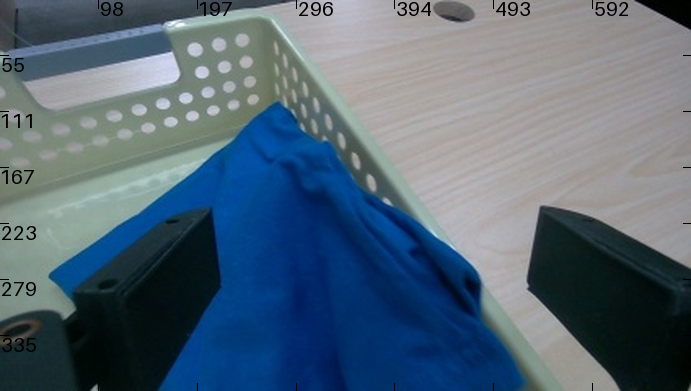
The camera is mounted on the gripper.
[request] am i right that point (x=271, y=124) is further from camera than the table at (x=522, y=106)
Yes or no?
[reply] no
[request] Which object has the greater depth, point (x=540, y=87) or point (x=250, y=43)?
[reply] point (x=540, y=87)
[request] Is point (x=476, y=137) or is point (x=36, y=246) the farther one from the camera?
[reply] point (x=476, y=137)
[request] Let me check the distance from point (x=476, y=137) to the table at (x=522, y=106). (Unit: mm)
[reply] 67
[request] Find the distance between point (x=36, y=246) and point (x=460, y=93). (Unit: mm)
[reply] 333
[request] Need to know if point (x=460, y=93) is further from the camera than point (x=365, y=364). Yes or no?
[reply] yes
